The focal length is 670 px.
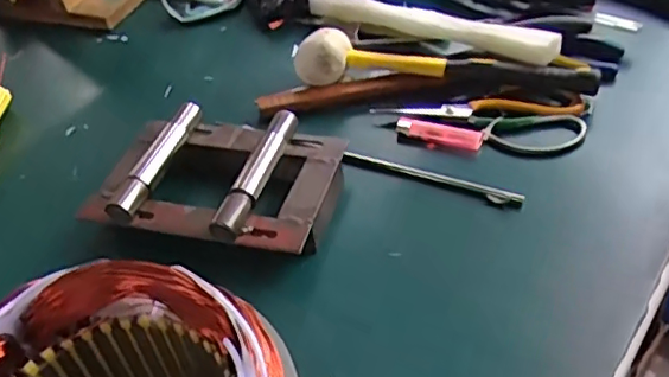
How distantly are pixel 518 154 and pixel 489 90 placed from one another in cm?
8.4

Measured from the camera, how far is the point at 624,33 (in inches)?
26.56

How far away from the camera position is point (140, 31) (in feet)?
2.746

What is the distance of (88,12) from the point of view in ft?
2.806

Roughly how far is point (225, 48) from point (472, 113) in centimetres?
30.4

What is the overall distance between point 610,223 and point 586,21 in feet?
0.862

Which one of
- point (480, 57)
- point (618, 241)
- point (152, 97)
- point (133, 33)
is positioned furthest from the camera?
point (133, 33)

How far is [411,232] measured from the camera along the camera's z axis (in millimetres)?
535

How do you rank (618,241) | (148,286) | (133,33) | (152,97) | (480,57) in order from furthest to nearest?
1. (133,33)
2. (152,97)
3. (480,57)
4. (618,241)
5. (148,286)

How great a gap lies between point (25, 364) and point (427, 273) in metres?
0.305

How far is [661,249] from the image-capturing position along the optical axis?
19.82 inches

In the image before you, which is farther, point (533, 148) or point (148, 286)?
point (533, 148)

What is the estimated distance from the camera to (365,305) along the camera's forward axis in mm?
511

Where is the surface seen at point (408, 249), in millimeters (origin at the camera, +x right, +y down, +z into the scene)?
(58, 48, 522)

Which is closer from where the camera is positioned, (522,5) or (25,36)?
(522,5)

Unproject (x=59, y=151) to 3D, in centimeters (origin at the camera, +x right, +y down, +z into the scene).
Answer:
(-27.7, -3.8, 67.3)

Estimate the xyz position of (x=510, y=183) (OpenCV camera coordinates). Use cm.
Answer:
(14.5, -0.4, 54.9)

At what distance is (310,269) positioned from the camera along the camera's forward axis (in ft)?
1.723

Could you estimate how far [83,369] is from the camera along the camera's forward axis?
0.322 meters

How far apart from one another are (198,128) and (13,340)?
346 millimetres

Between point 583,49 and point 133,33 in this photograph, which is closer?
point 583,49

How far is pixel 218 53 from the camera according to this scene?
2.485ft

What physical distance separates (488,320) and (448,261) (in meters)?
0.055
